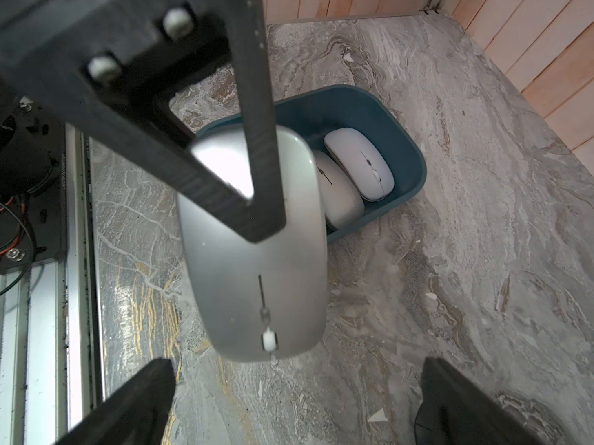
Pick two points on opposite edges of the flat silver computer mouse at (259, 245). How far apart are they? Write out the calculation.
True size ≈ 5.5 cm
Edge pixels: (185, 255), (326, 237)
Size in the image = √((326 − 185)² + (255 − 237)²) = 142 px
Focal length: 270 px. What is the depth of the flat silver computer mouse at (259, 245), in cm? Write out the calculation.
Distance from the camera = focal length × true size / size in the image = 270 × 5.5 / 142 = 10.5 cm
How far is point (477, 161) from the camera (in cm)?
41.5
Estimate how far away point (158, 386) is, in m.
0.09
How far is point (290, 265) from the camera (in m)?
0.11
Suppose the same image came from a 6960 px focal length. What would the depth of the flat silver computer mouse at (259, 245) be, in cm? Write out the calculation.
Distance from the camera = focal length × true size / size in the image = 6960 × 5.5 / 142 = 269.6 cm
